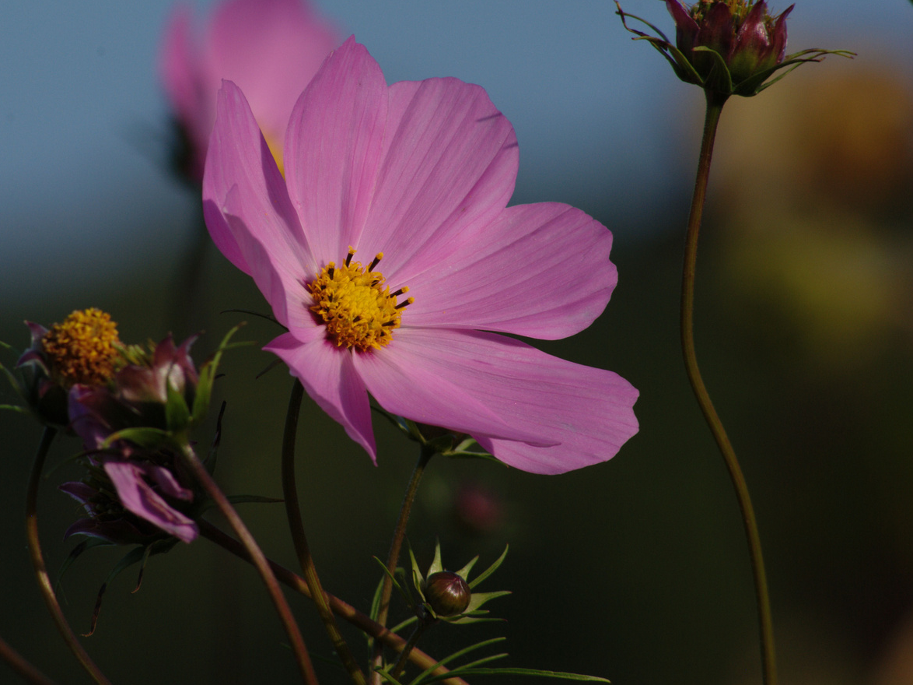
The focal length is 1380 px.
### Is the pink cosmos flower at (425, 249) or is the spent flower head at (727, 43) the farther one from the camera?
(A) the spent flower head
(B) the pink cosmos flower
(B) the pink cosmos flower

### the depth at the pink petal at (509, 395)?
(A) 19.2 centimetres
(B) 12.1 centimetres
(A) 19.2 centimetres

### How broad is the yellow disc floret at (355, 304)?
1.4 centimetres.

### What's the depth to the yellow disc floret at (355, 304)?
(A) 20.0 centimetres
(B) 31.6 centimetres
(A) 20.0 centimetres

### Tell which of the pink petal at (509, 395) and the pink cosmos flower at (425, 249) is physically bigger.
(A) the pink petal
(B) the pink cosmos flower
(B) the pink cosmos flower

